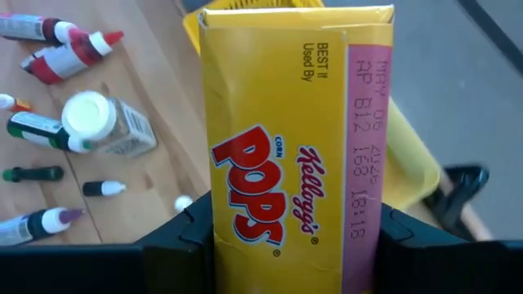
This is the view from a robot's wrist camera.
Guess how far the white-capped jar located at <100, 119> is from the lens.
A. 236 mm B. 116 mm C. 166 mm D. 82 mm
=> A
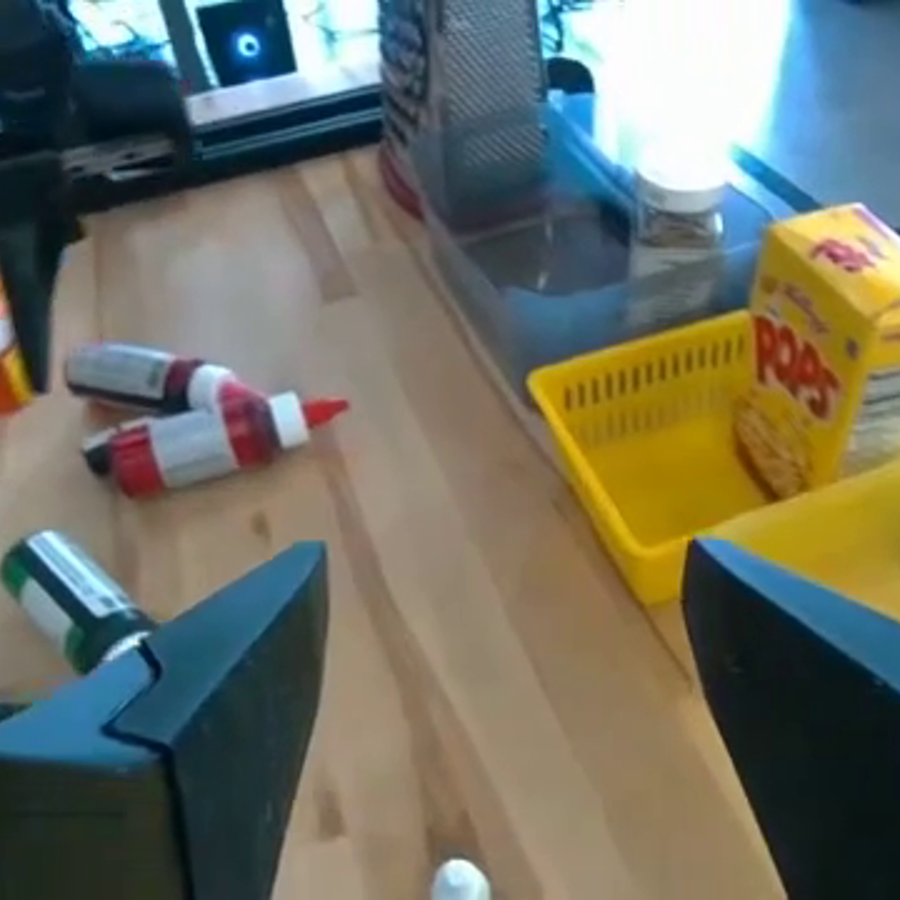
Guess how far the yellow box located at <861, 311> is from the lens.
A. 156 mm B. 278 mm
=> B
